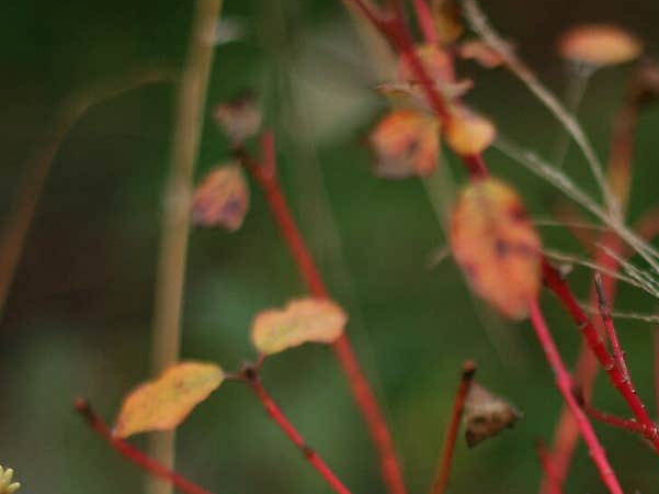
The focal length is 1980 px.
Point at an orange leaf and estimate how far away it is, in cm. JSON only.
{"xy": [497, 246], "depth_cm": 39.7}
